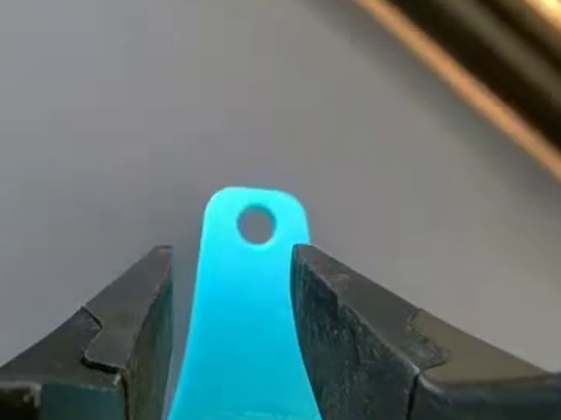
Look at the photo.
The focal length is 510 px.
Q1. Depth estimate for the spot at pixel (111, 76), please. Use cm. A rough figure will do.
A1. Around 16 cm

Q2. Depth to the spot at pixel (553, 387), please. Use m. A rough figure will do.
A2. Around 0.04 m

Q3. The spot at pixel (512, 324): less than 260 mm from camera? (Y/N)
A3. Y

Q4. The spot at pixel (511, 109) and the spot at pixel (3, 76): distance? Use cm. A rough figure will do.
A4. Around 16 cm

